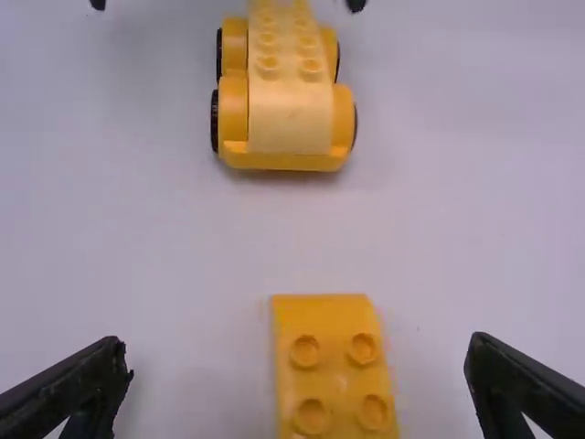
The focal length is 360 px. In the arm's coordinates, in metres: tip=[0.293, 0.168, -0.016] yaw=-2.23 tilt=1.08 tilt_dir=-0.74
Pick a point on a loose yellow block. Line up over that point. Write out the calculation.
Loose yellow block: at (334, 367)
Going straight down, the gripper lands at: (294, 358)
Error right in the picture ≈ 0.011 m
Error up in the picture ≈ -0.001 m
Picture right, in the arm's axes = (cos(yaw), sin(yaw)) = (cos(-2.23), sin(-2.23)) = (-0.612, -0.790)
Picture up, in the arm's axes = (-sin(yaw), cos(yaw)) = (0.790, -0.612)
Move = error right × picture right + error up × picture up = 0.011 × (-0.612, -0.790) + (-0.001) × (0.790, -0.612) = (-0.008, -0.008) m
Goal = tip + move = (0.293, 0.168) + (-0.008, -0.008) = (0.285, 0.160) m
Distance to move = √((-0.008)² + (-0.008)²) = 0.011 m
Lined up before moving (within 0.02 m)? 0.011 < 0.02, so yes
